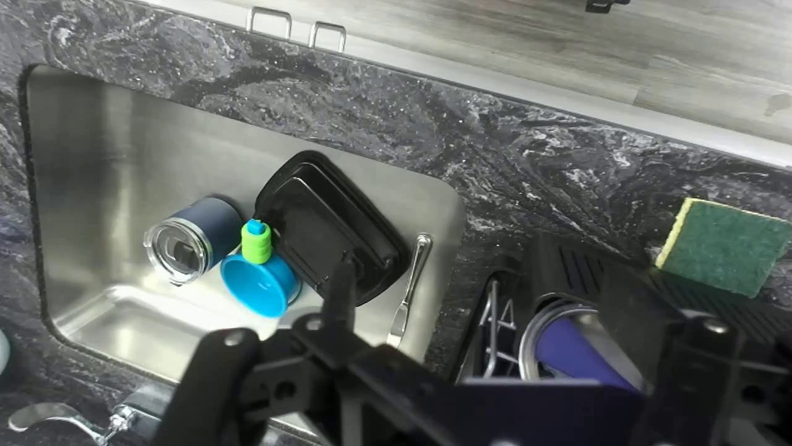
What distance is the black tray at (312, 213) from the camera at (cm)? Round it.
57
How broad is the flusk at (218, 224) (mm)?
83
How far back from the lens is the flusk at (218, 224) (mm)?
609
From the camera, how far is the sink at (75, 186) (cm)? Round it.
64
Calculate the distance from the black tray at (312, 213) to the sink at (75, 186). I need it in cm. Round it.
36
